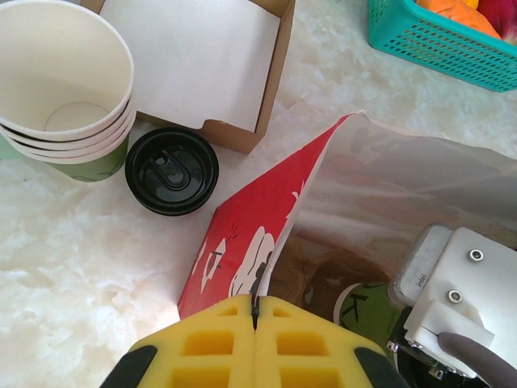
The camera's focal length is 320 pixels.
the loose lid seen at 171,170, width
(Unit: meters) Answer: 0.089 m
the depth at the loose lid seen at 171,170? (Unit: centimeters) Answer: 32.7 cm
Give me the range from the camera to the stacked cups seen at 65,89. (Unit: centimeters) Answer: 25.5 cm
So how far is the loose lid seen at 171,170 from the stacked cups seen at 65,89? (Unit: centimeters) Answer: 11.6 cm
